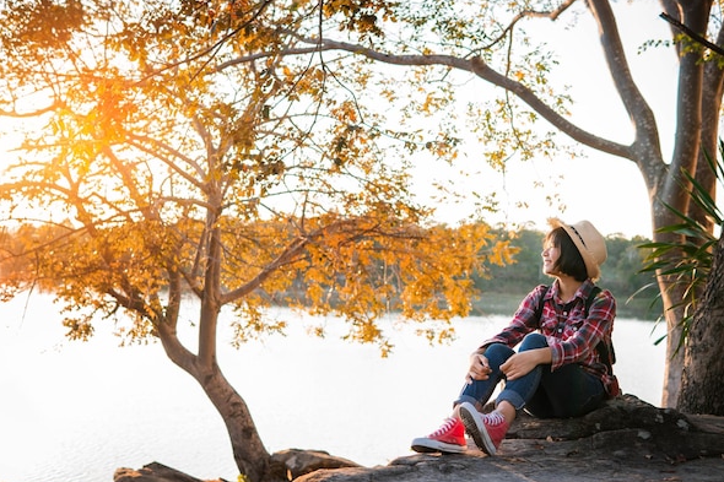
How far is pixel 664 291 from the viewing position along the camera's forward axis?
6.15m

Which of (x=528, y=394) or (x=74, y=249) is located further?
(x=74, y=249)

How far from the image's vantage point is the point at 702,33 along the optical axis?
6.43 metres

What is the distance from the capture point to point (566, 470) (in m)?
2.59

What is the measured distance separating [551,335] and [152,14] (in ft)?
8.79

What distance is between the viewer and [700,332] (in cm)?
345

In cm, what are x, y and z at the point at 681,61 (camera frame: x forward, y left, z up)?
(653, -272, 152)

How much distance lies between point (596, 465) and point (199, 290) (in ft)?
19.8

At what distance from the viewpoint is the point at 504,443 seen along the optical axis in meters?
2.90

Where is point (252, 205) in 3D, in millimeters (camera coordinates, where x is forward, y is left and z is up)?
(5679, 806, 261)

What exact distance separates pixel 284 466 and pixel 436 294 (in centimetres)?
240

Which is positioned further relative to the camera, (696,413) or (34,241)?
(34,241)

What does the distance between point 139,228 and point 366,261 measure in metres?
2.08

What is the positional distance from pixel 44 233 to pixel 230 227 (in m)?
1.74

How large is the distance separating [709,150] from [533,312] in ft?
15.8

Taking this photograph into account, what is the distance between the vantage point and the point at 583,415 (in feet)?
9.66

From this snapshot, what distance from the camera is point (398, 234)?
286 inches

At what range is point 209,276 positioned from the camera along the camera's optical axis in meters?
8.07

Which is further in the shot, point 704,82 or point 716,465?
point 704,82

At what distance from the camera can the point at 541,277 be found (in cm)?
2380

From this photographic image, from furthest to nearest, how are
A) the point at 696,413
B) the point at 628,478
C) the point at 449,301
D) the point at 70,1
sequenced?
the point at 449,301, the point at 70,1, the point at 696,413, the point at 628,478

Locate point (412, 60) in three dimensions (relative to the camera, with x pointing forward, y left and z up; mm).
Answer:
(7201, -475, 1684)

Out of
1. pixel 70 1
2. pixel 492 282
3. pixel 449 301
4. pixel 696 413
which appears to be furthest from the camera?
pixel 492 282
